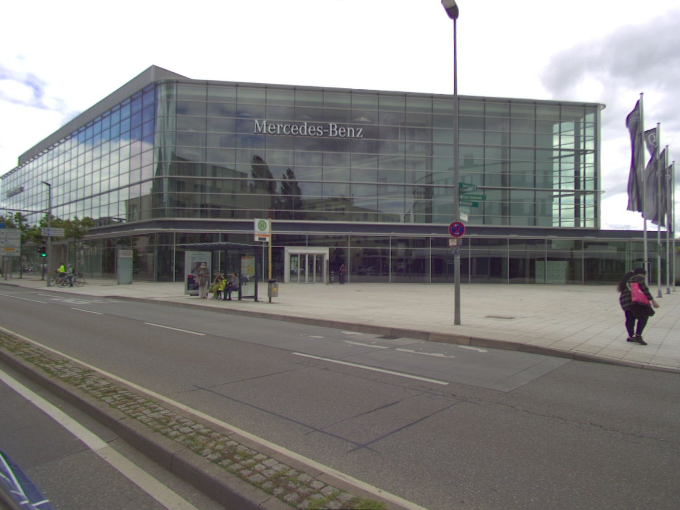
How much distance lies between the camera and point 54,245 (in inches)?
2180

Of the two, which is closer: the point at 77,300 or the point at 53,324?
the point at 53,324

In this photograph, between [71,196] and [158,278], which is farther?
[71,196]

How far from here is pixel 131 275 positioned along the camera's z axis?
34409mm

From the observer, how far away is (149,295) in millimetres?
18839

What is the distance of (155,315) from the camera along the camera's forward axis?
1185 centimetres

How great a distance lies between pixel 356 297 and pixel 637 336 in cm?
1085

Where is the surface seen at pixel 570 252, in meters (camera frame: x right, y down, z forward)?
(33.63, -0.33, 61.53)

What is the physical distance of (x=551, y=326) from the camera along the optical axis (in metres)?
9.32

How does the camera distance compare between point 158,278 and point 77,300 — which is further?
point 158,278

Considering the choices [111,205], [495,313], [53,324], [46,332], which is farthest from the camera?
[111,205]

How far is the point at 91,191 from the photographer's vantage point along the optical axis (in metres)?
45.0

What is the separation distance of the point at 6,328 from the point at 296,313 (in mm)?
6686

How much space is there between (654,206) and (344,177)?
21.9m

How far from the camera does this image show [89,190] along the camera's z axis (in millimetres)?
44591

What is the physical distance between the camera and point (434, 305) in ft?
47.7

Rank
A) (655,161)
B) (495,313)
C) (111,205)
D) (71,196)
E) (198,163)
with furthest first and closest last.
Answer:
(198,163)
(71,196)
(111,205)
(655,161)
(495,313)

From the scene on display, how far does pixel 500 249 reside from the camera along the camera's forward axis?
189ft

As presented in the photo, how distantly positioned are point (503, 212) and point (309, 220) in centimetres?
3242

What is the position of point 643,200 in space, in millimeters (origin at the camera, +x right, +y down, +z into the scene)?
(13248, -2297, 18426)

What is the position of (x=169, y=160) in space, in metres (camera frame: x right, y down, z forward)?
(-14.20, -7.70, 35.39)

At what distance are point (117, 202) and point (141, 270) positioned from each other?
784 centimetres

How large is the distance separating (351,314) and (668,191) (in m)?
25.8
